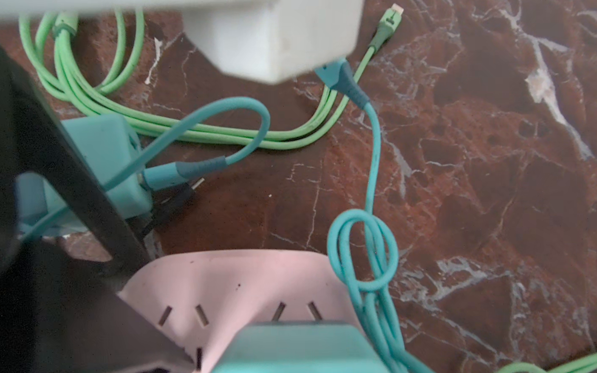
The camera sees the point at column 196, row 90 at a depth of 16 cm.
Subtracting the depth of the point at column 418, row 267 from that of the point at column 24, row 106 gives -9 cm.
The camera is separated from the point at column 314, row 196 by 16 cm.
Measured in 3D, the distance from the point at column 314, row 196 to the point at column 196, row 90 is 8 cm.
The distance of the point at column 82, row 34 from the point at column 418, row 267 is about 22 cm.
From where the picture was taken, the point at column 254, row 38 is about 5 cm away.
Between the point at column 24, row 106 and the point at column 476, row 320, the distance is 20 cm.
